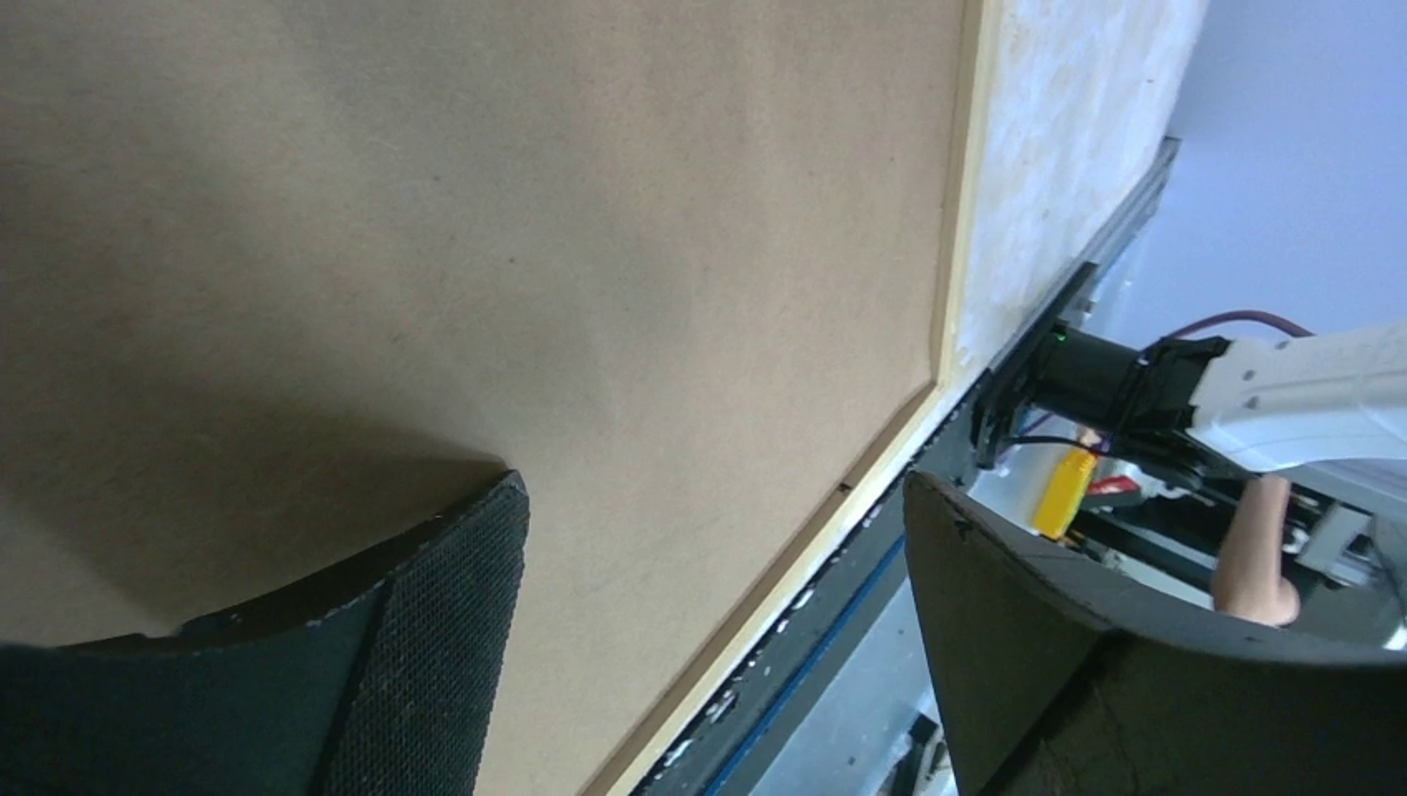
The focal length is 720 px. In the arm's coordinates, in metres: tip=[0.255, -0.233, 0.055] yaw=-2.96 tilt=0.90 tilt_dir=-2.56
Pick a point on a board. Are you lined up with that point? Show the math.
Board: pixel (498, 216)
Spot straight below the gripper: (581, 417)
Gap right in the image ≈ -0.017 m
Gap up in the image ≈ 0.054 m
Image right, in the arm's axes = (cos(yaw), sin(yaw)) = (cos(-2.96), sin(-2.96)) = (-0.984, -0.181)
Image up, in the arm's axes = (-sin(yaw), cos(yaw)) = (0.181, -0.984)
Move = gap right × image right + gap up × image up = -0.017 × (-0.984, -0.181) + 0.054 × (0.181, -0.984) = (0.027, -0.050) m
New position = tip + move = (0.255, -0.233) + (0.027, -0.050) = (0.282, -0.283) m
Length of the move = √(0.027² + (-0.050)²) = 0.057 m
Lined up (within 0.02 m)? 0.057 ≥ 0.02, so no
